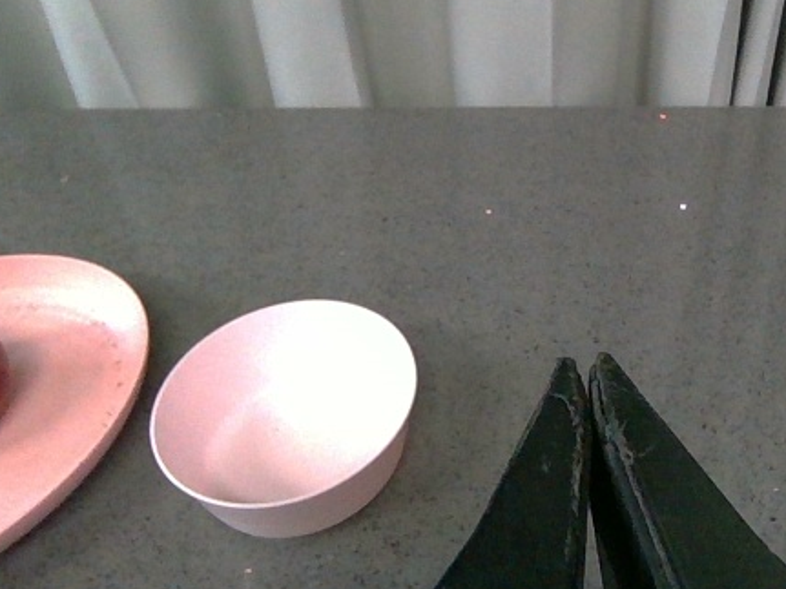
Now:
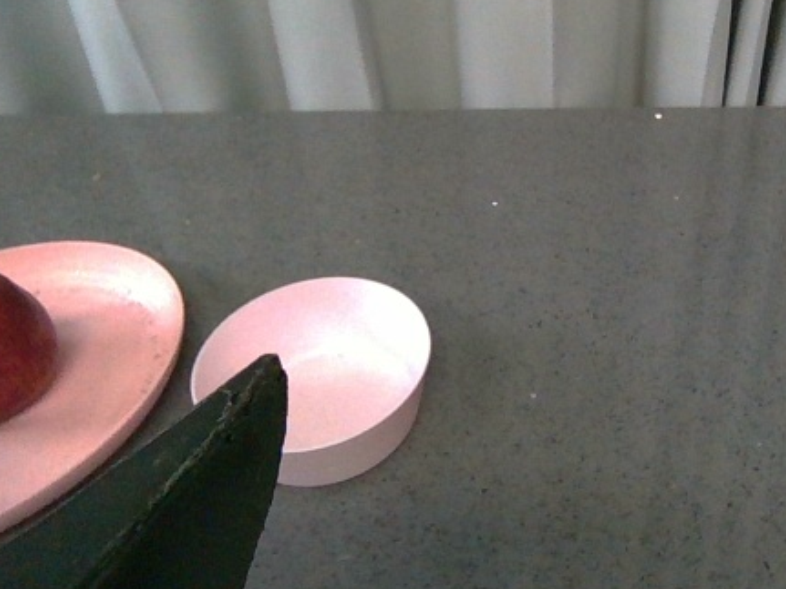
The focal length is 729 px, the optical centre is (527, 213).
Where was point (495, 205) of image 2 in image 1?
[489, 213]
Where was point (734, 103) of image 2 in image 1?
[742, 102]
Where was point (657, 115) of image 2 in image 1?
[662, 115]
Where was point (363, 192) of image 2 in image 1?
[349, 198]
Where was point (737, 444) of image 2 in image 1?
[752, 489]
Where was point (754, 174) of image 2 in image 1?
[764, 181]
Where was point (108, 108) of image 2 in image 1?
[81, 102]
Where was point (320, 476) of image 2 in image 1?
[294, 528]
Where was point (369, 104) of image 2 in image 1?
[357, 101]
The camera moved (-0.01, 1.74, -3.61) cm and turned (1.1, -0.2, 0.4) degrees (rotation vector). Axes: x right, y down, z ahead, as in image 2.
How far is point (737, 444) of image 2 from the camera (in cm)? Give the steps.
Match in image 1: (752, 489)
Lens distortion: small
Corrected for the turn = (752, 489) rotated by (-1.1, 0.2, -0.4) degrees = (758, 504)
Disparity in y = 504 - 444 = 60 px
Pixels from centre = 504 - 213 = 291 px
Depth = (focal length * move down - pixels from centre * move ahead) / disparity = (729 * 1.74 - 291 * (-3.61)) / 60 = (1268.46 - (-1050.51)) / 60 = 2318.97 / 60 = 38.6 cm
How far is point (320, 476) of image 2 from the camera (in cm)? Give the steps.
Match in image 1: (294, 528)
Lens distortion: small
Corrected for the turn = (294, 528) rotated by (-1.1, 0.2, -0.4) degrees = (297, 546)
Disparity in y = 546 - 476 = 70 px
Pixels from centre = 546 - 213 = 333 px
Depth = (focal length * move down - pixels from centre * move ahead) / disparity = (729 * 1.74 - 333 * (-3.61)) / 70 = (1268.46 - (-1202.13)) / 70 = 2470.59 / 70 = 35.3 cm
